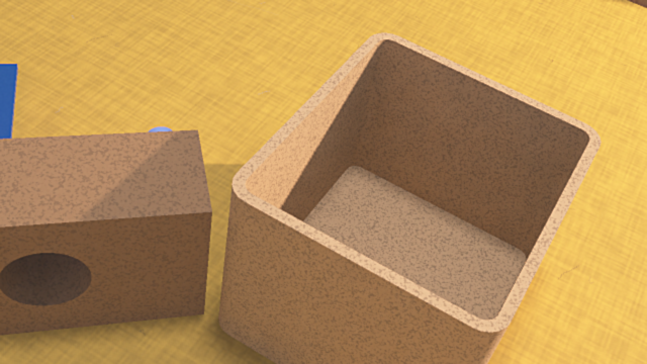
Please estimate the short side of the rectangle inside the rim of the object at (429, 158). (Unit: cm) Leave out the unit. 12.1
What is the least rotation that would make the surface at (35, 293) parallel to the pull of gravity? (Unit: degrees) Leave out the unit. 72
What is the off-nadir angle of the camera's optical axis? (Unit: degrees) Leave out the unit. 44
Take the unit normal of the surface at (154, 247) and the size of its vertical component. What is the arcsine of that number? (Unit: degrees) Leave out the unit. 0
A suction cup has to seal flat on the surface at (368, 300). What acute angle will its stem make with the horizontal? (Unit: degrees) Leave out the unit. 0
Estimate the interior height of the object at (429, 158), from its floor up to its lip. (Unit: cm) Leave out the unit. 9.9
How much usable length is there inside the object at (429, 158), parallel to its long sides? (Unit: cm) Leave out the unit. 14.0
